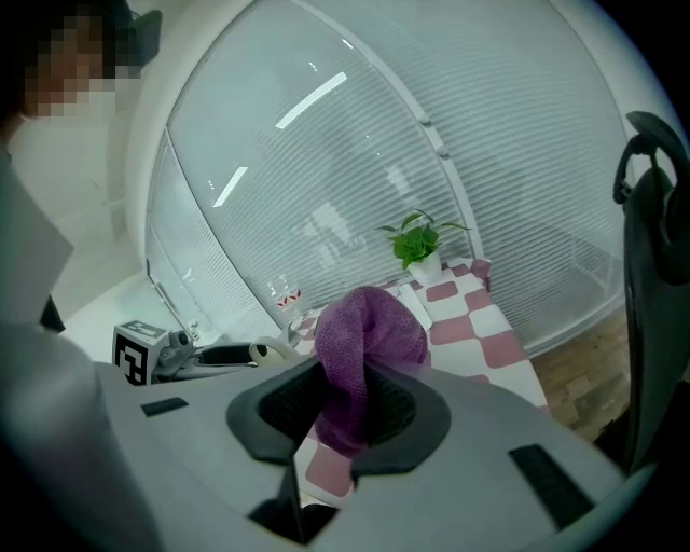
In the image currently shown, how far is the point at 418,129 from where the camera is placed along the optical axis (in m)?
0.373

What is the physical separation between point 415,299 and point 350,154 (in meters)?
0.496

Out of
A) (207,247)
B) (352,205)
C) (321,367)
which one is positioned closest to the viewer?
(321,367)

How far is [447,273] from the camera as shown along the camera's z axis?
43.9 cm

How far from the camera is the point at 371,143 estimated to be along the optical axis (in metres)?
0.436

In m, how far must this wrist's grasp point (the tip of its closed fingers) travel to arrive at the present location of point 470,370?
0.240

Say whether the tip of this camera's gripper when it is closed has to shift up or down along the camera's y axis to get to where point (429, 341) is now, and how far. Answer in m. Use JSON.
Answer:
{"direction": "down", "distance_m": 0.083}

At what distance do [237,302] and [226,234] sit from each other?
50.6 centimetres

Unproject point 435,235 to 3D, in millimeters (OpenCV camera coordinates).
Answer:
(270, -107, 428)

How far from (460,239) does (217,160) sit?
1.137 m

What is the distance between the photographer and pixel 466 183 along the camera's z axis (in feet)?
1.266

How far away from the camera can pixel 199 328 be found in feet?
5.407

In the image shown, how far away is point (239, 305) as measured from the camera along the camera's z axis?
105.4cm

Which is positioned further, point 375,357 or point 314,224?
point 314,224

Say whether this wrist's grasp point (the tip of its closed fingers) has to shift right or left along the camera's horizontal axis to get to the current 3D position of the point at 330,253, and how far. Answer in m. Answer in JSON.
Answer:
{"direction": "left", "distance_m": 0.038}

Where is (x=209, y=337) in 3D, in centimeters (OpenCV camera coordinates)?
(-154.6, 76.9, 153.0)

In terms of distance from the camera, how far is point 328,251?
2.149 feet

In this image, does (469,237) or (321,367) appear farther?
(469,237)

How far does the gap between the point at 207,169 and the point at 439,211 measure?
3.686 ft

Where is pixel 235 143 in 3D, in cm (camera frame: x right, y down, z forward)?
(-48.3, -58.6, 54.8)

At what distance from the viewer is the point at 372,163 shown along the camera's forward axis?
46.4 cm

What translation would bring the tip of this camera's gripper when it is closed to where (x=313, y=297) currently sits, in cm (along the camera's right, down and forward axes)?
(-13.3, 6.7, 68.2)

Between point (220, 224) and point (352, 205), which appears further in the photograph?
point (220, 224)

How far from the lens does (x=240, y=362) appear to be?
207mm

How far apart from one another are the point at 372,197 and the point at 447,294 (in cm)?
37.8

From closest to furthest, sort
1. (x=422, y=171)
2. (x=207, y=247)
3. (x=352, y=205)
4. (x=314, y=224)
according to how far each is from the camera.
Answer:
(x=422, y=171)
(x=352, y=205)
(x=314, y=224)
(x=207, y=247)

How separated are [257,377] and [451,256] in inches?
24.20
